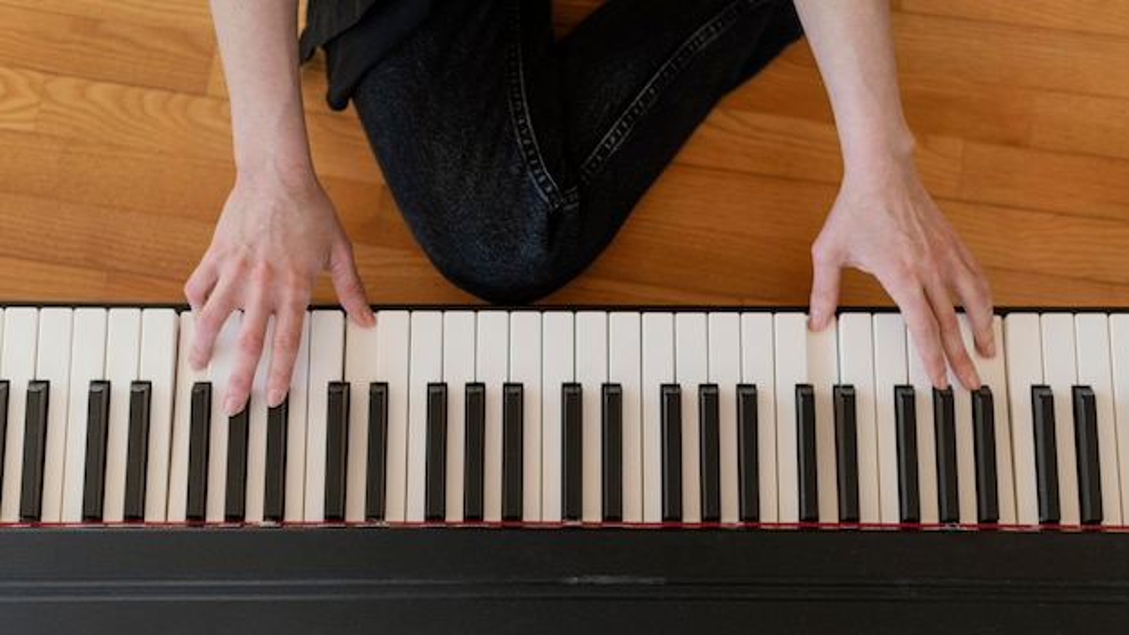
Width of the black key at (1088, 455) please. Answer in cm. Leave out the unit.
1.2
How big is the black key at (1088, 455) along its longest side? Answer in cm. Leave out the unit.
9.4
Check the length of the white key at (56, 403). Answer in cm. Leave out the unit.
14.7
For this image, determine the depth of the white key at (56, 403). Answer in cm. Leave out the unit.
107.5
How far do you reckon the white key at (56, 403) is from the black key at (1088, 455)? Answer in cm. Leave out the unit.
70.9
